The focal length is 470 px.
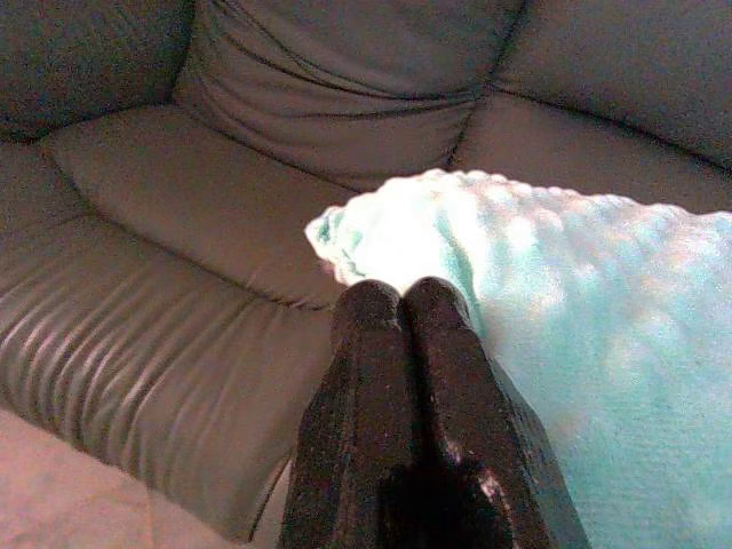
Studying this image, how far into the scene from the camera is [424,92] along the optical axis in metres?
0.78

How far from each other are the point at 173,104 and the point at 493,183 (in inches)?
34.13

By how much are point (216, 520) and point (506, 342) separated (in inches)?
20.44

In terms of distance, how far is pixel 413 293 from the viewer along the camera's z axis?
95 mm

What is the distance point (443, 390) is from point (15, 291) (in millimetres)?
633

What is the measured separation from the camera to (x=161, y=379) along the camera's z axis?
508 millimetres

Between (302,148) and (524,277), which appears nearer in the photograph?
(524,277)

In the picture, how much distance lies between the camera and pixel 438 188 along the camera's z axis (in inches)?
6.48

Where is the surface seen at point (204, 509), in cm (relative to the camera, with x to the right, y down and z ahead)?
(-18.3, 25.9, 50.7)

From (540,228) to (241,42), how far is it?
31.51 inches

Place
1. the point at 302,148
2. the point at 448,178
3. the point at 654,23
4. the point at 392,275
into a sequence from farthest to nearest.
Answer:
the point at 302,148
the point at 654,23
the point at 448,178
the point at 392,275

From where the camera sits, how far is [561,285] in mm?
120

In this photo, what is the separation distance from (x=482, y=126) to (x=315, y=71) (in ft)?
0.99

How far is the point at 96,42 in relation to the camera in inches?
29.11

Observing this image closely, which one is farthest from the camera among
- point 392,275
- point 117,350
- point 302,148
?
point 302,148

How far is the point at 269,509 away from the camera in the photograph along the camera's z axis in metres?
0.48

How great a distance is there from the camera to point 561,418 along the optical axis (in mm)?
94

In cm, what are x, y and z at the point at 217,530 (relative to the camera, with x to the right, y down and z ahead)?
(-17.3, 29.0, 52.2)

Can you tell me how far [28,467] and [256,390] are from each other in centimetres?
64.9

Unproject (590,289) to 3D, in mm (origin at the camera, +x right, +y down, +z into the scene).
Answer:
(58, 4, 122)

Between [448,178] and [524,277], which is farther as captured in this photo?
[448,178]

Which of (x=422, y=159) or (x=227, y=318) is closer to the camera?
(x=227, y=318)

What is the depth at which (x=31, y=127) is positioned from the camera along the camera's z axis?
688 mm
